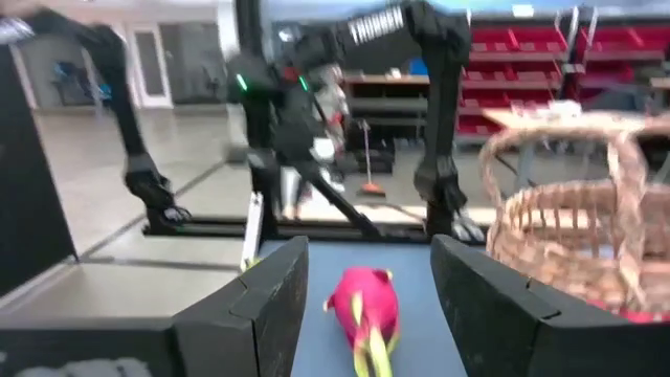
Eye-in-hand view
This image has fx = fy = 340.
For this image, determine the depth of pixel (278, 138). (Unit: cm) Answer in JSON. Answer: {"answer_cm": 47.0}
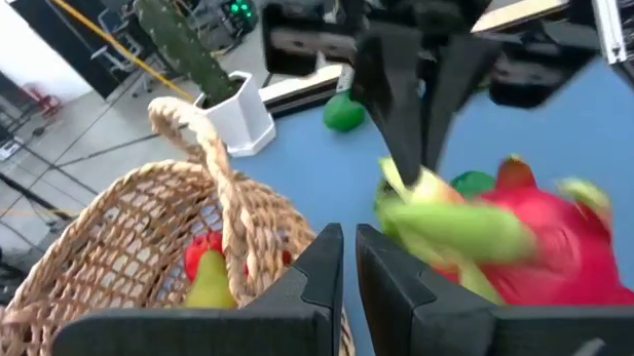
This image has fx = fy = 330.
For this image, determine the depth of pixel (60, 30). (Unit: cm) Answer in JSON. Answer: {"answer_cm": 453.5}
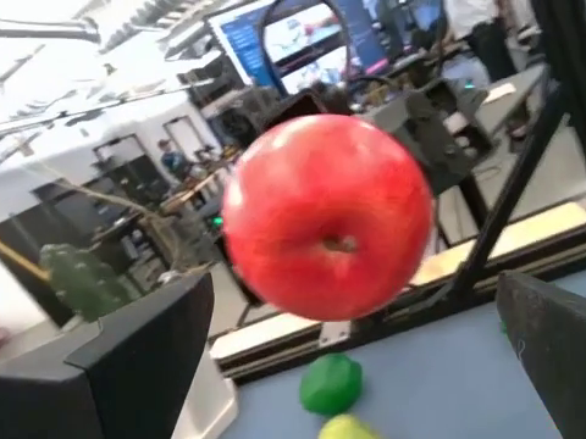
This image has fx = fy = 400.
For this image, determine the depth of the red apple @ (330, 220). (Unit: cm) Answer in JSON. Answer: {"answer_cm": 12.9}
